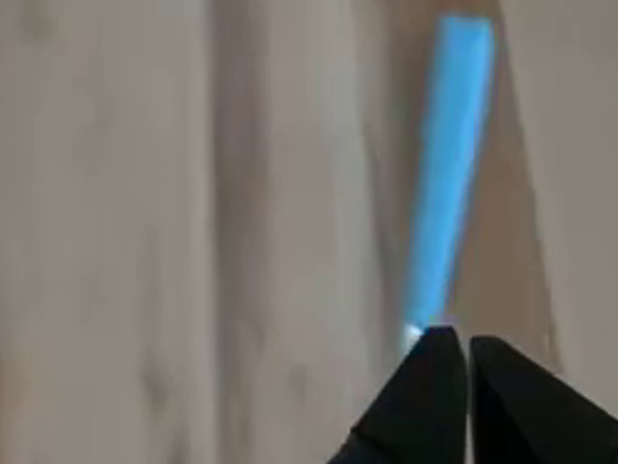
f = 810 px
### Which is closest to the camera between the spot at pixel (115, 23) and the spot at pixel (304, 361)?
spot at pixel (304, 361)

### Q: distance between the spot at pixel (26, 393) and the light-blue spoon at (445, 179)? (Unit: centimetres)
12

### How far back from the lens is the spot at pixel (189, 291)? (Unit: centimetres)
22

### How far do you reckon the spot at pixel (115, 23) is from the spot at pixel (487, 244)? (Unit: centimetres)
13

### What's the 3D distance the spot at pixel (549, 78) to the spot at pixel (189, 291)? (Unit: centimetres)
11

### The light-blue spoon at (445, 179) — depth? (Unit: centimetres)
21

### how far away is the spot at pixel (552, 95) from the spot at pixel (304, 361)
(Unit: centimetres)
10

